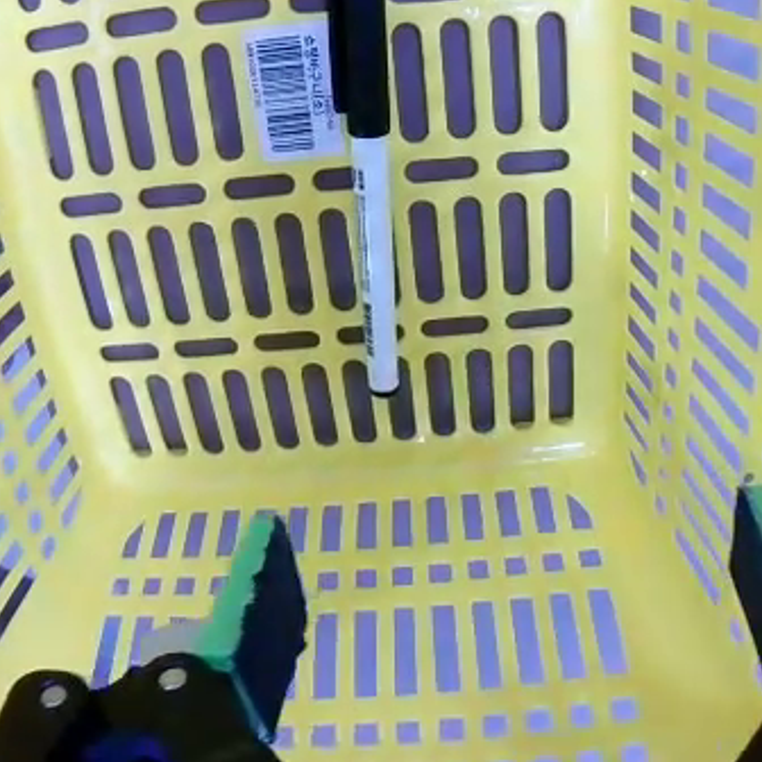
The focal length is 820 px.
**Which 3D move takes the black cap at (359,48) to the barcode sticker at (286,94), stated as camera left/right, up/down and forward/back distances?**
left: 2.3 centimetres, down: 0.9 centimetres and forward: 1.5 centimetres

**Is the barcode sticker at (286,94) more than 1 centimetre wide from edge to edge? Yes or no?**
yes

